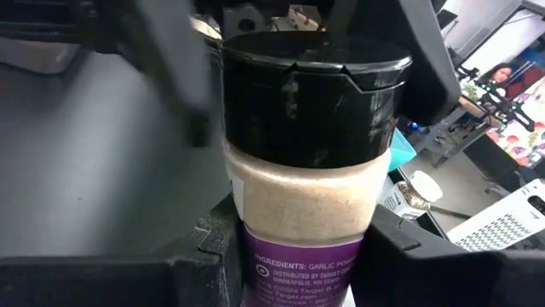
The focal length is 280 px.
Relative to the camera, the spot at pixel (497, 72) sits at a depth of 331.4 centimetres.
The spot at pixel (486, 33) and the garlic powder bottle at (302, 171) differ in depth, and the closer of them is the garlic powder bottle at (302, 171).
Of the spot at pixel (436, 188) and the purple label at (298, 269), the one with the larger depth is the spot at pixel (436, 188).
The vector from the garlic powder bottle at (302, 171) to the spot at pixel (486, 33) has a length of 466.9 centimetres.
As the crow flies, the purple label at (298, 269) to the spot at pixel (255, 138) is 3.6 centimetres.
